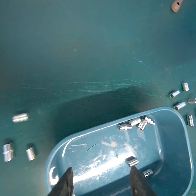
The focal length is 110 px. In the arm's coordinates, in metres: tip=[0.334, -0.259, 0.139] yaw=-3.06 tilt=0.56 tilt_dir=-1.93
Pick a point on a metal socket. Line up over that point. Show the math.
Metal socket: at (148, 173)
Spot straight below the gripper: (85, 131)
Error right in the image ~ 0.137 m
Error up in the image ~ -0.092 m
Image right, in the arm's axes = (cos(yaw), sin(yaw)) = (cos(-3.06), sin(-3.06)) = (-0.997, -0.082)
Image up, in the arm's axes = (-sin(yaw), cos(yaw)) = (0.082, -0.997)
Move = error right * image right + error up * image up = 0.137 * (-0.997, -0.082) + (-0.092) * (0.082, -0.997) = (-0.144, 0.080) m
Goal = tip + move = (0.334, -0.259) + (-0.144, 0.080) = (0.190, -0.179) m
Distance to move = sqrt((-0.144)**2 + 0.080**2) = 0.165 m
Lined up already (within 0.02 m)? 0.165 >= 0.02, so no
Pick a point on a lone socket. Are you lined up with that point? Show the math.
Lone socket: at (132, 161)
Spot straight below the gripper: (85, 131)
Error right in the image ~ 0.101 m
Error up in the image ~ -0.065 m
Image right, in the arm's axes = (cos(yaw), sin(yaw)) = (cos(-3.06), sin(-3.06)) = (-0.997, -0.082)
Image up, in the arm's axes = (-sin(yaw), cos(yaw)) = (0.082, -0.997)
Move = error right * image right + error up * image up = 0.101 * (-0.997, -0.082) + (-0.065) * (0.082, -0.997) = (-0.106, 0.057) m
Goal = tip + move = (0.334, -0.259) + (-0.106, 0.057) = (0.228, -0.202) m
Distance to move = sqrt((-0.106)**2 + 0.057**2) = 0.120 m
Lined up (within 0.02 m)? 0.120 >= 0.02, so no
